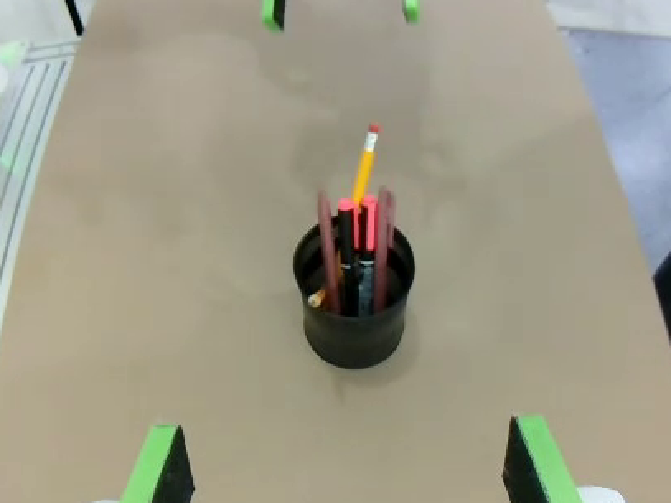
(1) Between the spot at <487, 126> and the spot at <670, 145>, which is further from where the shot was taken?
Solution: the spot at <670, 145>
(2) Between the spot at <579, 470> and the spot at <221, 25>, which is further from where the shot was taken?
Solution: the spot at <221, 25>
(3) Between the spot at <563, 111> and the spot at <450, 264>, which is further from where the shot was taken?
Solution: the spot at <563, 111>
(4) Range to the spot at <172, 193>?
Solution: 56.2 cm
